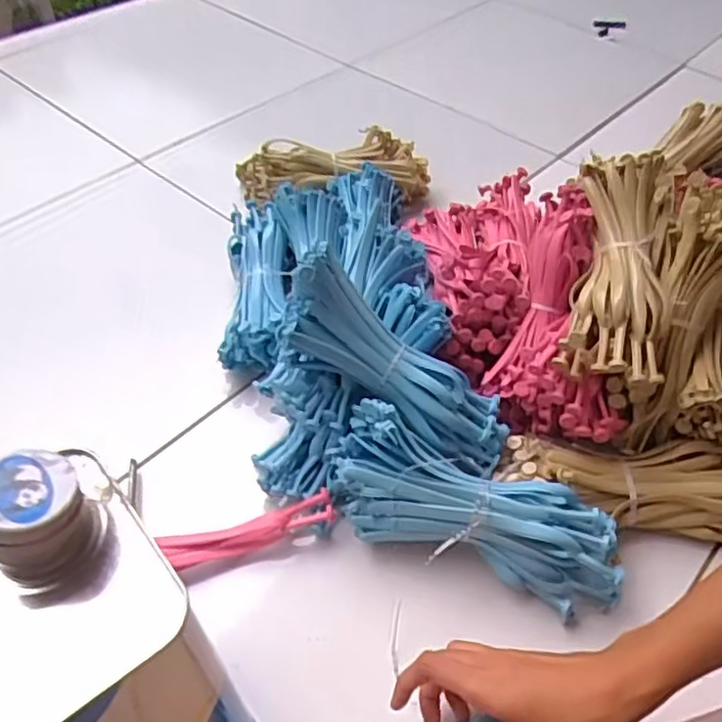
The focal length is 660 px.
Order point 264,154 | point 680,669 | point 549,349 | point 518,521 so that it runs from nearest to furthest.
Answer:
point 680,669 → point 518,521 → point 549,349 → point 264,154

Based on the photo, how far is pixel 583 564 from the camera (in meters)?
0.46

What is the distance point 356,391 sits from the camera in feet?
1.74

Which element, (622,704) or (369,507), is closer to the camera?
(622,704)

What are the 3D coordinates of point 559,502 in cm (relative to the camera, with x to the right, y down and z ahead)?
(14.6, 10.4, 48.0)

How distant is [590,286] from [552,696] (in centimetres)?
29.2

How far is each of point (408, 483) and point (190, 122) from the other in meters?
1.30

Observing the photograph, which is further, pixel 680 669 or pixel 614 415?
pixel 614 415

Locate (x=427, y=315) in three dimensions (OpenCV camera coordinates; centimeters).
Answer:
(5.6, -3.8, 55.1)

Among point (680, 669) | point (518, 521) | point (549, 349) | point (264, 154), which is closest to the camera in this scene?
point (680, 669)

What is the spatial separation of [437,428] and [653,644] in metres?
0.22

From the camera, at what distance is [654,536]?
1.680 ft

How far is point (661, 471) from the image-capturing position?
1.681 ft

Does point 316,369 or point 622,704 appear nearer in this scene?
point 622,704

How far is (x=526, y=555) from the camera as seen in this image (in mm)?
468

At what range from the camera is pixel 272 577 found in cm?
49.7

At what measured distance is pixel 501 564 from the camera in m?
0.48

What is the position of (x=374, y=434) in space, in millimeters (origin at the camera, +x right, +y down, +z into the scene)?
(10, 56, 501)

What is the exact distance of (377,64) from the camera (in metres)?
1.29

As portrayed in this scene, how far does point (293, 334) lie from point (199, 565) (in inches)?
7.28

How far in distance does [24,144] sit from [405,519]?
1044mm

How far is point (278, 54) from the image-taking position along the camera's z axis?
128.1 cm

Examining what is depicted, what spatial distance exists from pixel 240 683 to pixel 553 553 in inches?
9.17
